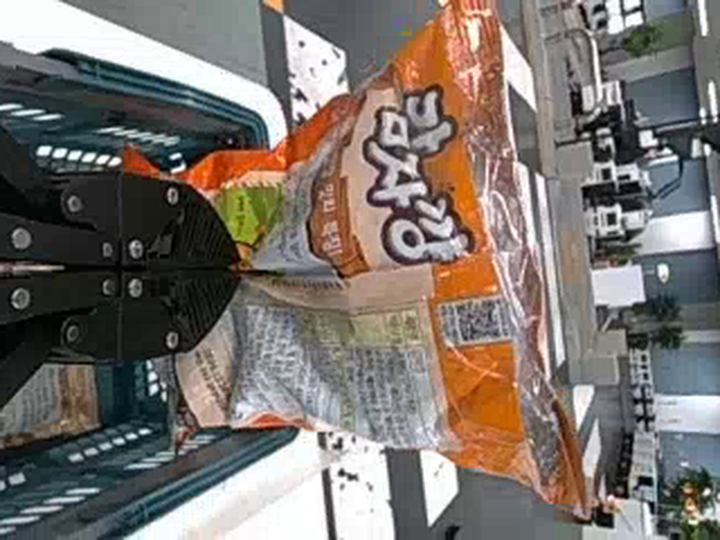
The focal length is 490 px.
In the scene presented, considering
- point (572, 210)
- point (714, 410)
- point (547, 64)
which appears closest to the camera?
point (547, 64)

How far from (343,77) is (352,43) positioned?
219mm

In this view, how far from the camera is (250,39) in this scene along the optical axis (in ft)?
5.373

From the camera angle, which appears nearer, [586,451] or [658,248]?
[586,451]

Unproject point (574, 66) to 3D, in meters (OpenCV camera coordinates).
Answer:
(3.993, -3.787, 8.793)

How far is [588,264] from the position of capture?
7.197 metres

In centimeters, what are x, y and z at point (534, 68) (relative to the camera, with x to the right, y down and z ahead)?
(215.8, -249.2, 588.5)

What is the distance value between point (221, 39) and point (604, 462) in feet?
28.536

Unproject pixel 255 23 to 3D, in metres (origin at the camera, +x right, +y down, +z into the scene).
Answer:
(-0.352, -0.836, 1.661)

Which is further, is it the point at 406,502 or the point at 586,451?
the point at 586,451

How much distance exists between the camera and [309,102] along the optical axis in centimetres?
189.6

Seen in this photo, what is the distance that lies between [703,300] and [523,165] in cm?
1016.3

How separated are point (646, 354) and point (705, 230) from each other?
3.531 m

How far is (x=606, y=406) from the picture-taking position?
29.199ft

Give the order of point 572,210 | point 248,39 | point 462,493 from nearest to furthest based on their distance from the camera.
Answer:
point 248,39 → point 462,493 → point 572,210

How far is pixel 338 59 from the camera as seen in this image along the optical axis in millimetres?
2106

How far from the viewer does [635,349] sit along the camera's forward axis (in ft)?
41.795

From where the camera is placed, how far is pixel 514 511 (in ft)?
11.622

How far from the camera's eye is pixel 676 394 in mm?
12158

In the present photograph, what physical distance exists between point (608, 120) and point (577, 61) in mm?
1863

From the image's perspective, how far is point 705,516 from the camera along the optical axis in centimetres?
820.6

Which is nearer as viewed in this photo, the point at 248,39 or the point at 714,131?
the point at 248,39

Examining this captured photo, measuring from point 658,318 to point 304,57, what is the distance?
13.466 meters
